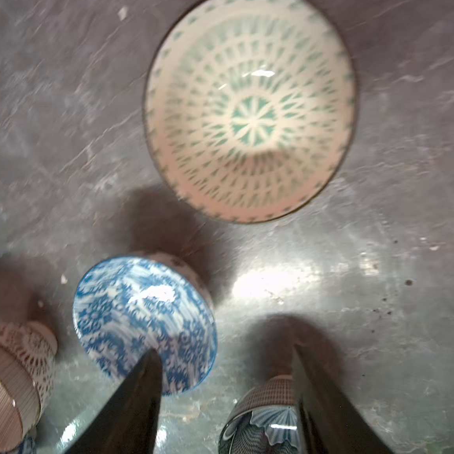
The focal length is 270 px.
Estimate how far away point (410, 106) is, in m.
0.18
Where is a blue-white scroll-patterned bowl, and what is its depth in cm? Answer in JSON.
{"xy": [142, 304], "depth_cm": 25.1}
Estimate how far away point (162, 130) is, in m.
0.17
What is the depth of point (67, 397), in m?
0.32
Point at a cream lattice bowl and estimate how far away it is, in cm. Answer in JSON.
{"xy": [250, 99], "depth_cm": 19.2}
